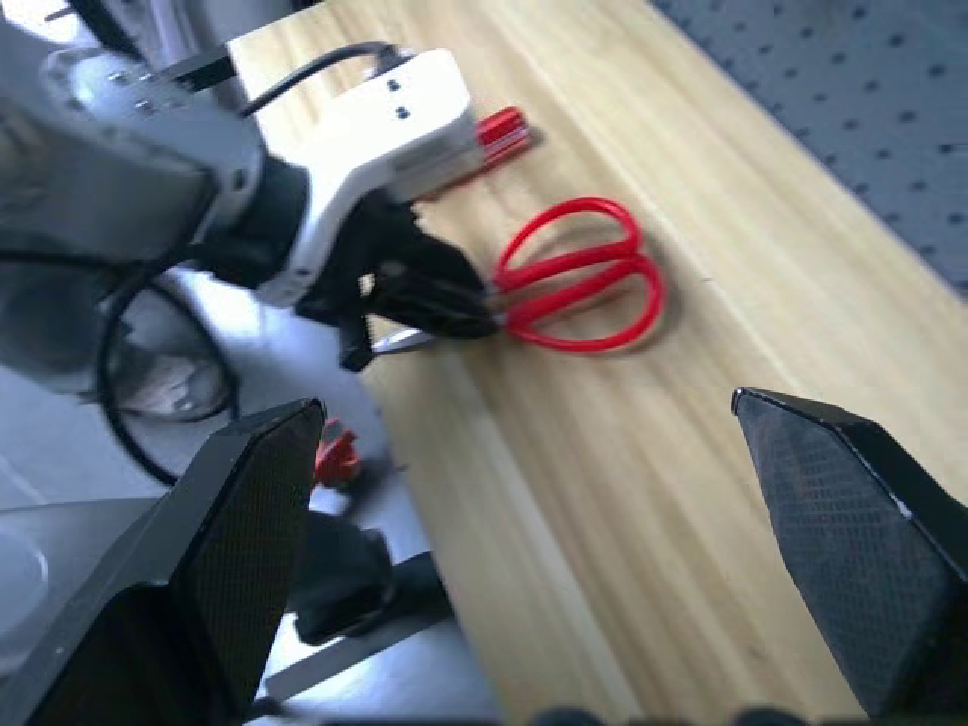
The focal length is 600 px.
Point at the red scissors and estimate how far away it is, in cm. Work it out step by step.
Position in the image: (623, 253)
Endpoints: (497, 320), (640, 251)
Size in pixels = √((640 − 497)² + (320 − 251)²) = 159 px
True size ≈ 8.3 cm
Depth = focal length × true size / size in pixels = 600 × 8.3 / 159 = 31.3 cm
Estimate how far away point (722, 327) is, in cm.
30.7
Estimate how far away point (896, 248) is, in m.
0.31
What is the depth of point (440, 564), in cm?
28.8
